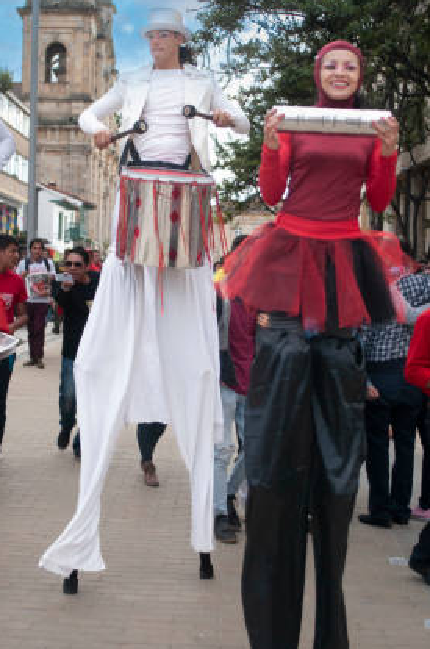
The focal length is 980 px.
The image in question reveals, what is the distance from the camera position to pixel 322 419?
3860 mm

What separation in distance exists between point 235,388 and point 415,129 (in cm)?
1968

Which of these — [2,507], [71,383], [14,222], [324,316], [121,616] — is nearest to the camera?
[324,316]

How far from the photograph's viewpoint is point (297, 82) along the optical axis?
19196mm

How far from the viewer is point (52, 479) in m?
8.33

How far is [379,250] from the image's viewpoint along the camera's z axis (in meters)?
4.05

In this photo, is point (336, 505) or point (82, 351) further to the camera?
point (82, 351)

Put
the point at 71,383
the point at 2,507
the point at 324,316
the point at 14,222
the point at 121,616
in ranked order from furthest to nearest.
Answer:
the point at 14,222 > the point at 71,383 > the point at 2,507 > the point at 121,616 > the point at 324,316

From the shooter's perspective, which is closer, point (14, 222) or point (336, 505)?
point (336, 505)

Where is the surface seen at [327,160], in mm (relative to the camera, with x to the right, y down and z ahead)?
(448, -654, 3911)

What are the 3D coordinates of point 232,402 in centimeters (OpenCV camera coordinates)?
(12, 57, 715)

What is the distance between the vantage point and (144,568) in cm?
579

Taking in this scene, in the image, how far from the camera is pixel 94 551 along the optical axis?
5083 mm

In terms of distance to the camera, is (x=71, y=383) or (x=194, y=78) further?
(x=71, y=383)

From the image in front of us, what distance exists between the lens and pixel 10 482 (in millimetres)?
8123

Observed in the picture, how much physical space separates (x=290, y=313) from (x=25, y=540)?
321 centimetres

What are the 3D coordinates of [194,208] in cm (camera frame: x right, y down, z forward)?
(-11, -60, 510)

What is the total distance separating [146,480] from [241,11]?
12652 mm

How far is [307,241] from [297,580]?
136 cm

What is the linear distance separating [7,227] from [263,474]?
132ft

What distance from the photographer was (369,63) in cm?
1785

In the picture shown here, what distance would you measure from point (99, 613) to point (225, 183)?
31.5m

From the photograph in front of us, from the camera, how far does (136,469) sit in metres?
9.01
